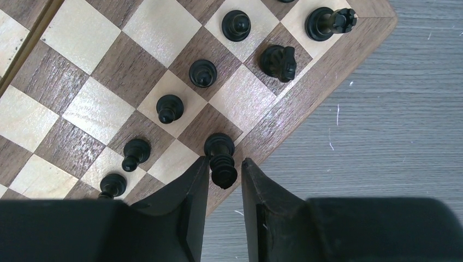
Operator: Side offset from my fingertips to the small wooden chessboard at (118,48) (metres)? Round it. Just the number. Use signs: + is right.
Robot: -0.06
